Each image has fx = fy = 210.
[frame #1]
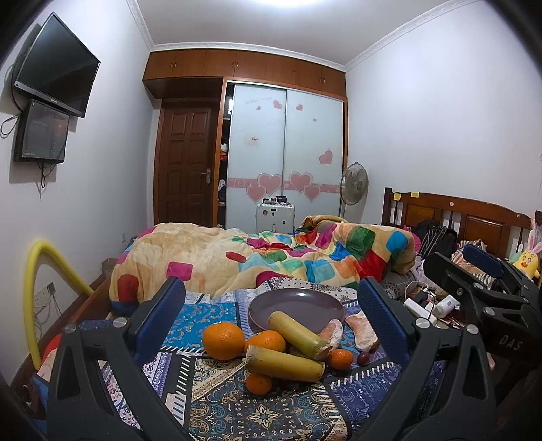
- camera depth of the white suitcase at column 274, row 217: 6 feet
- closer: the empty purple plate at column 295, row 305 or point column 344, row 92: the empty purple plate at column 295, row 305
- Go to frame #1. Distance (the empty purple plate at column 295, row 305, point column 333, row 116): 8 feet
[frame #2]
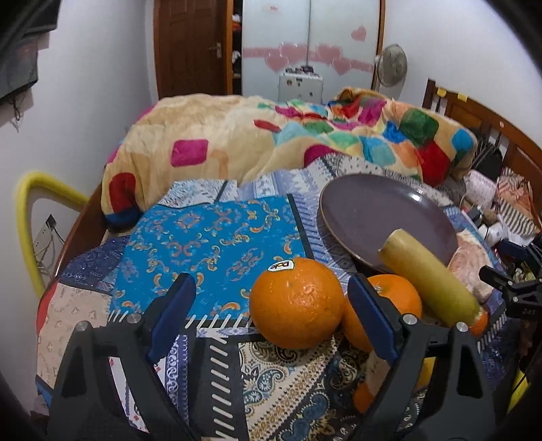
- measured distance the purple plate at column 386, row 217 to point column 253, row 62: 6 feet
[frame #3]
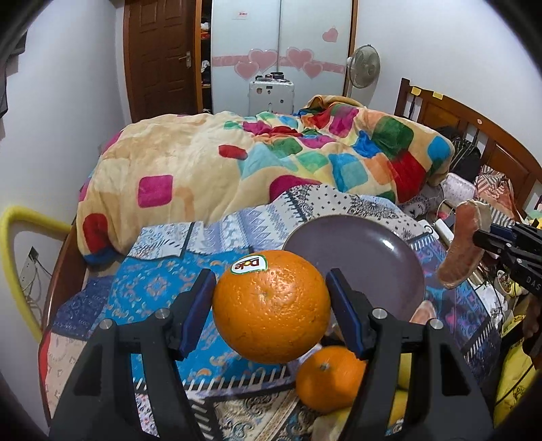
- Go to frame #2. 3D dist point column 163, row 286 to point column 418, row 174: 2 feet
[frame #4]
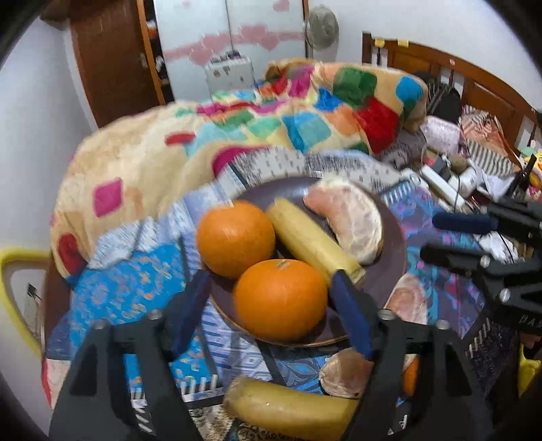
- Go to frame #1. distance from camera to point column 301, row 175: 8 feet
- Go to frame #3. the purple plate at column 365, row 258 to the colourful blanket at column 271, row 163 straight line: 1 foot
